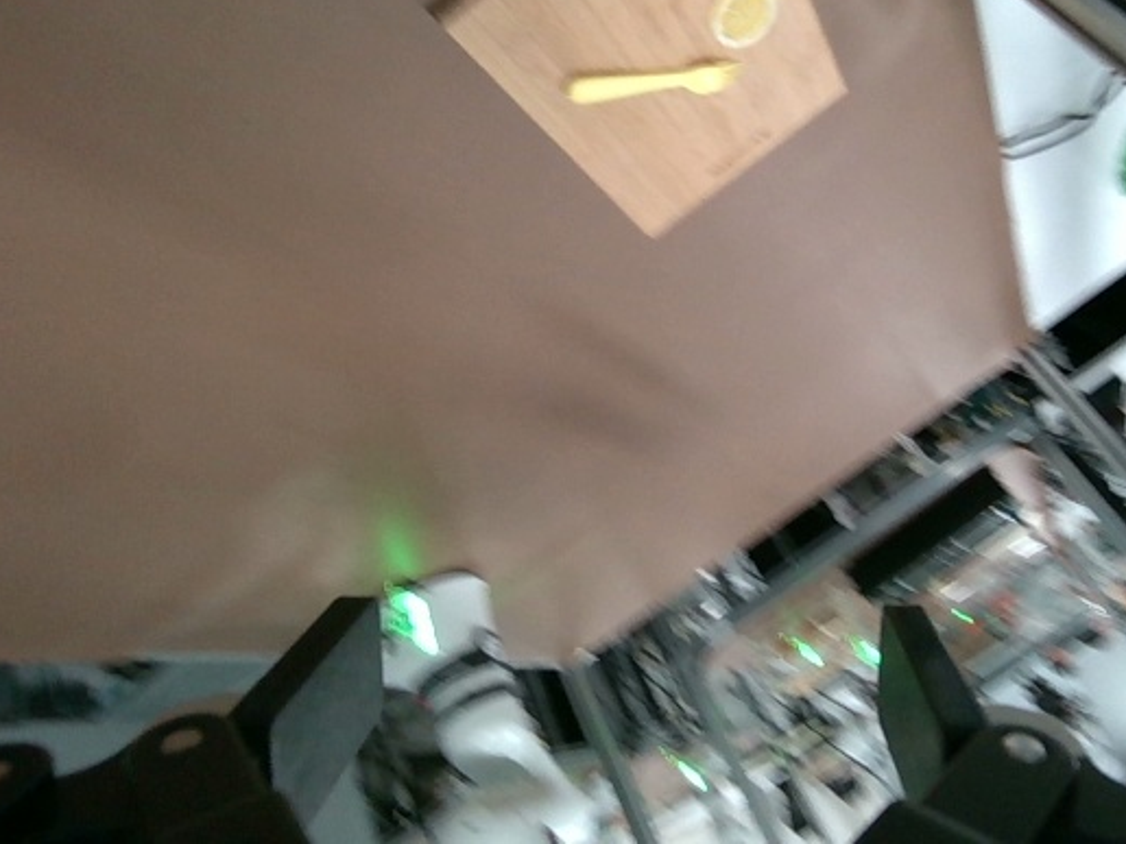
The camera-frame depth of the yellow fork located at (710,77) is 71.4 cm.
